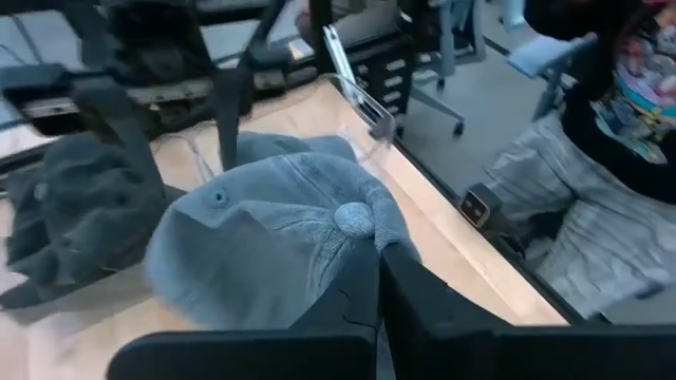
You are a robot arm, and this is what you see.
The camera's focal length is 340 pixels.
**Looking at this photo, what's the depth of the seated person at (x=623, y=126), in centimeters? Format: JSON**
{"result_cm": 68.5}

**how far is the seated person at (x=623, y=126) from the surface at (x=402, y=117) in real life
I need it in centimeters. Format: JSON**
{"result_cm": 47.4}

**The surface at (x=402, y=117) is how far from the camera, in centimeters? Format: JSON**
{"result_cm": 92.0}

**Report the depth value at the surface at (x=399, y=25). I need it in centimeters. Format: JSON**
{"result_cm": 79.2}

